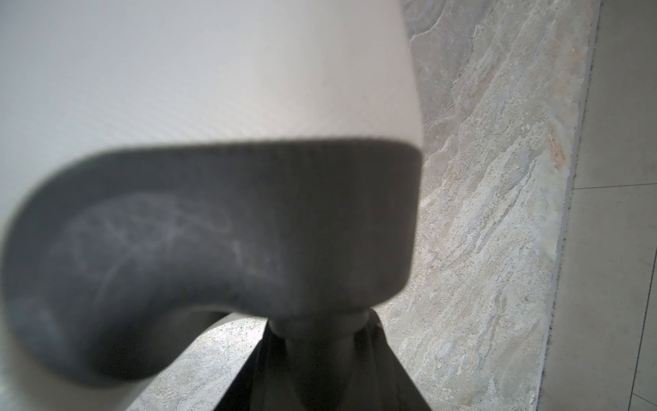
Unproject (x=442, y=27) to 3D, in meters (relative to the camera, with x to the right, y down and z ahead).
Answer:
(0.148, -0.213, 0.270)

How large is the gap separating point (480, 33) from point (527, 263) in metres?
0.276

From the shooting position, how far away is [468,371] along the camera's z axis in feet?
0.988

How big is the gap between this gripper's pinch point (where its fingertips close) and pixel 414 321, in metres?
0.239

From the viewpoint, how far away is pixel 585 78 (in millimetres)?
297

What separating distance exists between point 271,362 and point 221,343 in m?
0.237

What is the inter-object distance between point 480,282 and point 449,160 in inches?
5.96

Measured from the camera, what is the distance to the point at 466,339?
11.75 inches

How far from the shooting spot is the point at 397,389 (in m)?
0.064

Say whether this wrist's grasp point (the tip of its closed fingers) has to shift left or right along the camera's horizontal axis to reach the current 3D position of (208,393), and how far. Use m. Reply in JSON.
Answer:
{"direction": "left", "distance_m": 0.121}

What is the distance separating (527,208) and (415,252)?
0.162 m

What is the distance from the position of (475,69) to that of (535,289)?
0.277 m

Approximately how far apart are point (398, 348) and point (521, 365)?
181 mm

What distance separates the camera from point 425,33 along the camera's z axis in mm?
268

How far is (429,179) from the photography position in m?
0.280

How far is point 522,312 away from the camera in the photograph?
1.007 ft

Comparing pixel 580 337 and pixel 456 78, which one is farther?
pixel 580 337

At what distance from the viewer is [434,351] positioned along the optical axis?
0.962ft

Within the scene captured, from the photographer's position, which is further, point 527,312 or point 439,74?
point 527,312

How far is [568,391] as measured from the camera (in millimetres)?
313

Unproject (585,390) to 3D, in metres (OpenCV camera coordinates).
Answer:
(0.353, 0.205, 0.300)

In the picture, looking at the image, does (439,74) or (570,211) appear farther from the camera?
(570,211)

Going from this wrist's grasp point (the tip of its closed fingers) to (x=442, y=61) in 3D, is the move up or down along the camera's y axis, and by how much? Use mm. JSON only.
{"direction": "up", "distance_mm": 228}

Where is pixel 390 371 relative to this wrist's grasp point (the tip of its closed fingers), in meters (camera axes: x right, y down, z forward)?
(0.023, -0.009, -0.026)

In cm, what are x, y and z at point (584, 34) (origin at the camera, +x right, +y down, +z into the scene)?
(33.7, -22.1, 29.2)
